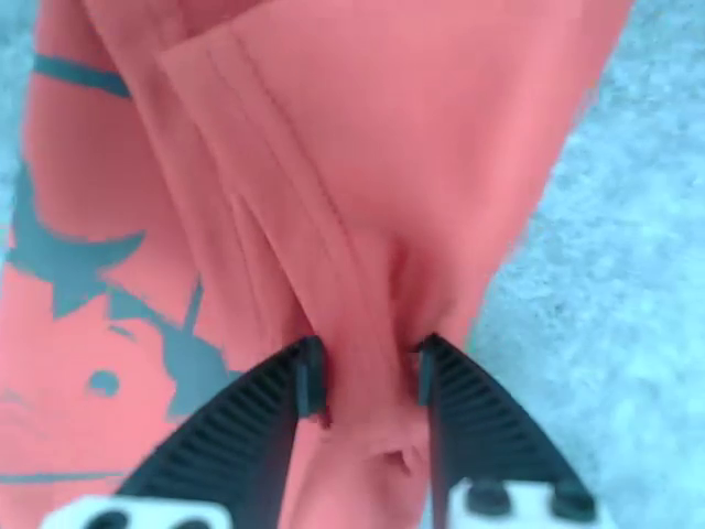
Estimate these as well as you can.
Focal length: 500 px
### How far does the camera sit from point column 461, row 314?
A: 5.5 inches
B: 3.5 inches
A: 5.5 inches

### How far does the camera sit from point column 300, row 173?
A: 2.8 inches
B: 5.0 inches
B: 5.0 inches

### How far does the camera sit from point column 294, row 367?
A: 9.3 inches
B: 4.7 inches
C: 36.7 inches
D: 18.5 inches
B: 4.7 inches

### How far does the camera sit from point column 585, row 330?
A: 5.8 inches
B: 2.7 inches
A: 5.8 inches

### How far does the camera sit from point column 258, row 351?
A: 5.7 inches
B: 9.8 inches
A: 5.7 inches

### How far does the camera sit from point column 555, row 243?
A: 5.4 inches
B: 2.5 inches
A: 5.4 inches

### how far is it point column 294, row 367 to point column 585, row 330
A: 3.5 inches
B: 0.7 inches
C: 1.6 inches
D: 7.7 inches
A: 3.5 inches

